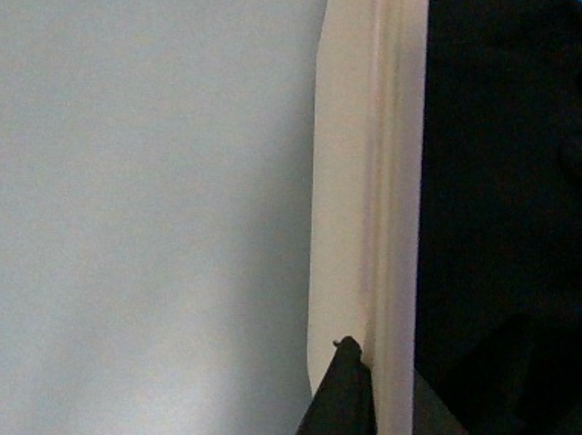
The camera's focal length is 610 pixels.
Q1. Looking at this photo, what's the depth of the surface at [100, 6]?
A1. Approx. 31.0 cm.

Q2. How far off is the surface at [81, 299] from the surface at [100, 6]?
A2. Approx. 14.6 cm.

Q3. I'd like the distance from the camera to the surface at [81, 299].
A3. Approx. 28.3 cm.

Q4. what is distance between the surface at [498, 339] and the surface at [71, 264]
A4. Approx. 19.2 cm.

Q5. Could you check if the surface at [71, 264] is closer to the camera than 56 cm? Write 1 for yes and 0 for no.
A5. 1

Q6. How far is the surface at [116, 11] to the surface at [255, 414]?
A6. Approx. 20.8 cm.

Q7. The surface at [116, 11] or the surface at [498, 339], which one's closer?
A7. The surface at [498, 339].

Q8. which is deeper the surface at [255, 414] or the surface at [555, 205]
A8. The surface at [255, 414].

